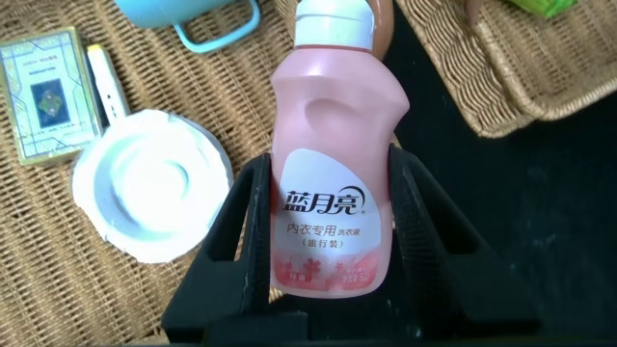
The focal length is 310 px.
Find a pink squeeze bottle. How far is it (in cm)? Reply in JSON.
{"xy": [341, 99], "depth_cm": 10.2}
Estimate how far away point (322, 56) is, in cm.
10.4
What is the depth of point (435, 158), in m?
0.277
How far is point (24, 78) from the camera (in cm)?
23.2
